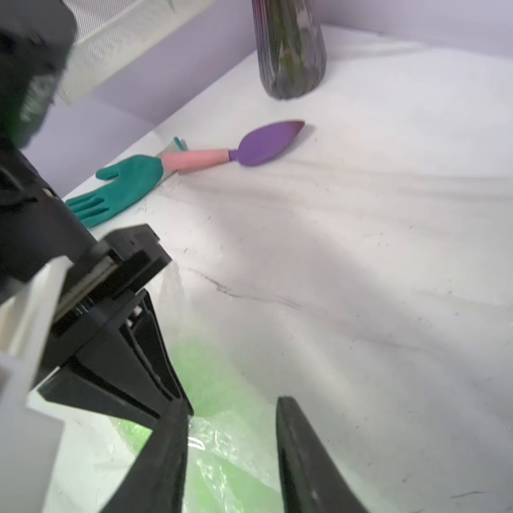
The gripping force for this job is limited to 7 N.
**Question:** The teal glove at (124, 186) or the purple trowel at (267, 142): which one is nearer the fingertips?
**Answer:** purple trowel

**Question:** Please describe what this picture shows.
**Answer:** A robot's wrist camera views a pale, marbled surface with a purple and pink trowel-like tool, a teal glove-like item, a glass vase and a green plastic bag, while black gripper parts occupy the foreground.

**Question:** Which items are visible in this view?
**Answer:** A teal glove-like item, a purple and pink tool, a glass vase, a green plastic bag and black gripper parts are visible.

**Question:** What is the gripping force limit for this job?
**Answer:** The gripping force limit is 7 N.

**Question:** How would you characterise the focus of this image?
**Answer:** Somewhat soft and slightly blurry.

